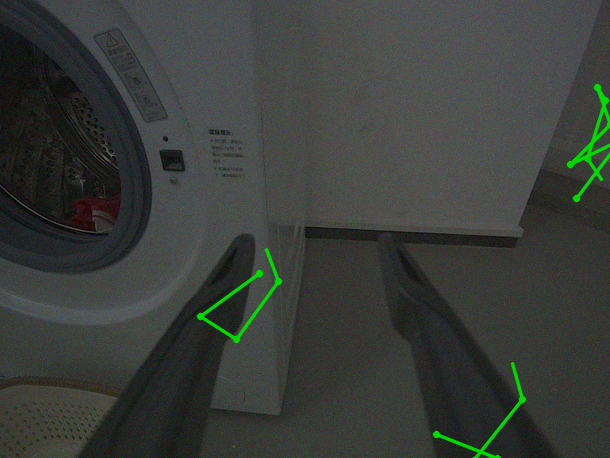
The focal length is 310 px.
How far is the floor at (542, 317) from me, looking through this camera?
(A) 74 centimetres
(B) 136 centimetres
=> (A)
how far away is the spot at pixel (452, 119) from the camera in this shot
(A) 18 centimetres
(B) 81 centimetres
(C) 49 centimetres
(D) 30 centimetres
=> (B)
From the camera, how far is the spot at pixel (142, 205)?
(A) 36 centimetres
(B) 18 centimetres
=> (A)
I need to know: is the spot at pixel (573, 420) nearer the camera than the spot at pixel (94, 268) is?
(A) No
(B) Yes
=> (A)
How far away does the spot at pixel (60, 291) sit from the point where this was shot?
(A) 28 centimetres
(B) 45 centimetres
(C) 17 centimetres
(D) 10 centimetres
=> (B)
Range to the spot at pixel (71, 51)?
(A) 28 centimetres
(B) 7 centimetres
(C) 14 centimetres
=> (A)
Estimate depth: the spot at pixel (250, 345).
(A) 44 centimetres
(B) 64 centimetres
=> (A)
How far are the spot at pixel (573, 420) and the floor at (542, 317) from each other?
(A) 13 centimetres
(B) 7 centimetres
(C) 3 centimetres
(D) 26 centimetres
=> (D)
